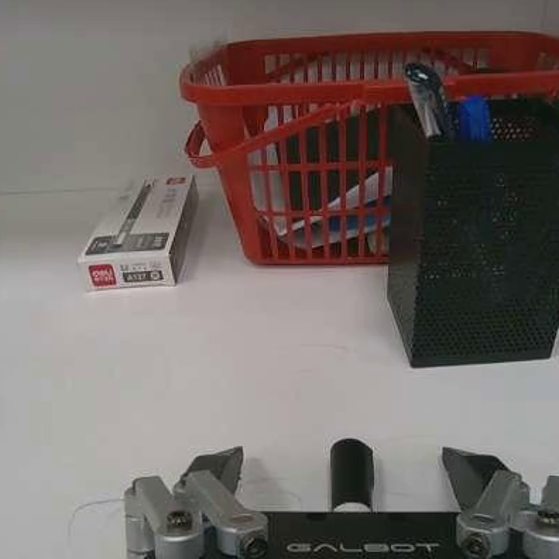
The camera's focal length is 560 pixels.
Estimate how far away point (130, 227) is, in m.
0.374
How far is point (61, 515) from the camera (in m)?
0.212
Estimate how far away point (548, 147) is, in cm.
21.5
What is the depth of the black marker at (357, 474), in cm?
20.8
